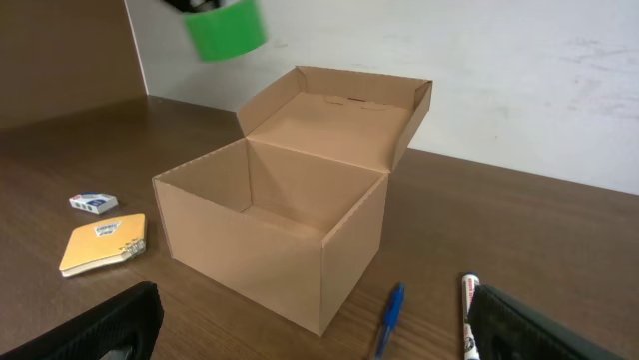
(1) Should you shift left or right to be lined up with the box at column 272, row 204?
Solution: For the box at column 272, row 204, it's left.
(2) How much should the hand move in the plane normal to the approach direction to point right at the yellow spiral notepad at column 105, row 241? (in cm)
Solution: Move the gripper 24.1 cm left and 14.4 cm down.
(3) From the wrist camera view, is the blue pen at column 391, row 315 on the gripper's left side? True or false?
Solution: False
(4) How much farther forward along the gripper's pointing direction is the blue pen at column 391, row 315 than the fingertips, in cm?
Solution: 14.0 cm.
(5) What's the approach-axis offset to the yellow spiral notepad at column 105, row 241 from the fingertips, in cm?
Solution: Still 22.8 cm.
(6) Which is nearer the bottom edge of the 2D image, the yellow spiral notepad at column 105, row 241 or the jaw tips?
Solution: The jaw tips are closer to the bottom edge than the yellow spiral notepad at column 105, row 241.
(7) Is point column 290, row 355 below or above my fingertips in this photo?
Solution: In the photo, point column 290, row 355 is below the fingertips.
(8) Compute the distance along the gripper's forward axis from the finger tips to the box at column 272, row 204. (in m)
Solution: Roughly 0.311 m ahead of the tips.
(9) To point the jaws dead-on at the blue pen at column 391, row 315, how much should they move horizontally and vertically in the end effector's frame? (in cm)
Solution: To center the blue pen at column 391, row 315 on the tool axis, the gripper moves 6.6 cm right and 15.9 cm down.
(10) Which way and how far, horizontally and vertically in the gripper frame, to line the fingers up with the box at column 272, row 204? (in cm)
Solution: To line the gripper up with the box at column 272, row 204 in its own frame, it should move 6.2 cm left and 14.2 cm down.
